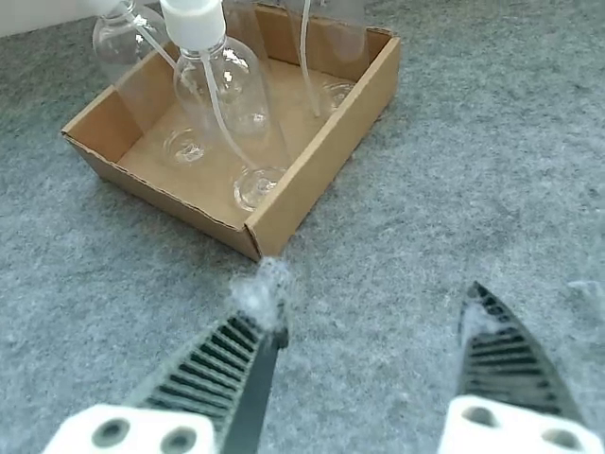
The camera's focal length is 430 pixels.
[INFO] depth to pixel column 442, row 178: 24 centimeters
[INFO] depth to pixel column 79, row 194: 28 centimeters
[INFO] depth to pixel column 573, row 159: 23 centimeters
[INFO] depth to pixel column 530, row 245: 21 centimeters
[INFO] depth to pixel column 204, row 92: 19 centimeters
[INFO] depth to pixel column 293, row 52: 31 centimeters
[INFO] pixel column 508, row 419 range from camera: 7 centimeters
